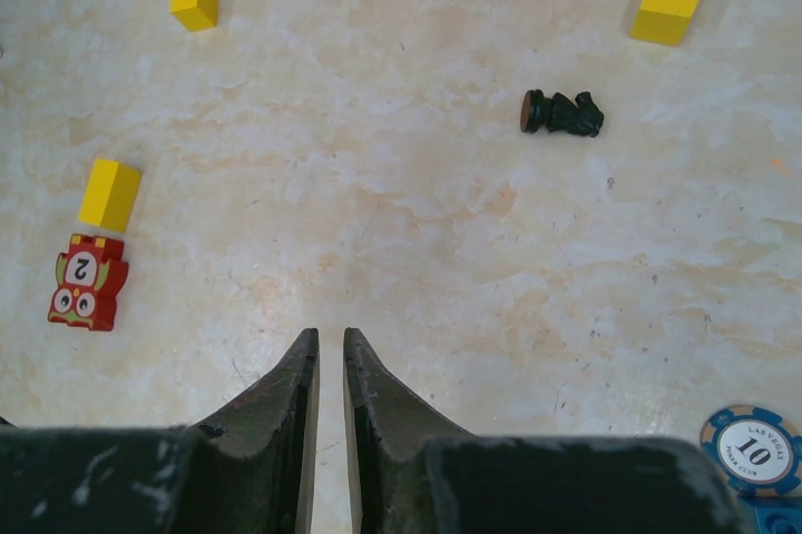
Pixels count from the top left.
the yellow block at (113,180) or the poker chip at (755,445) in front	the poker chip
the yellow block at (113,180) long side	49 mm
